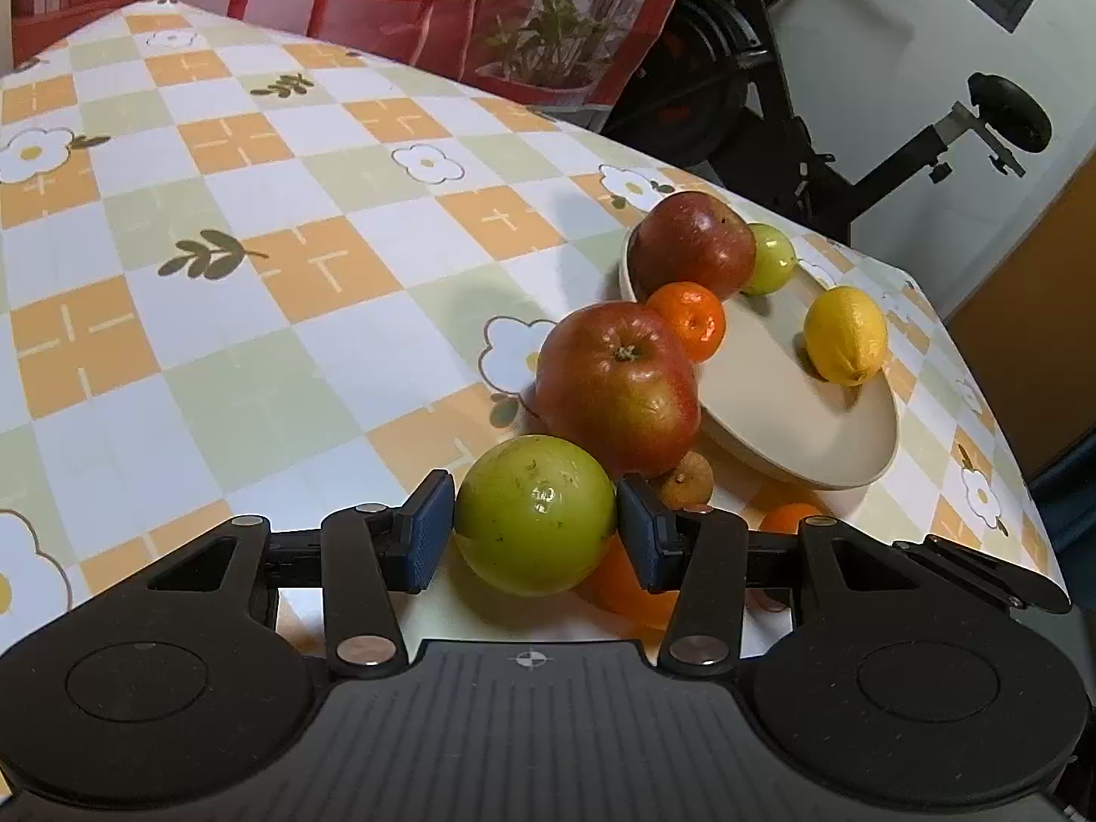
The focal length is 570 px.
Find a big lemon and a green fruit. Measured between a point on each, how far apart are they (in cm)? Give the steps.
Big lemon: at (844, 322), depth ~ 29.1 cm
Green fruit: at (533, 502), depth ~ 13.6 cm
Difference in the image plane ~ 18.8 cm
Depth difference = 29.1 - 13.6 = 15.5 cm
Total distance = sqrt(difference in the image plane**2 + depth difference**2) = sqrt(18.8**2 + 15.5**2) = 24.4 cm
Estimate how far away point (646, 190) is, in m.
0.400
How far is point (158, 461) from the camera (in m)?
0.151
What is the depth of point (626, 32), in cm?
108.0
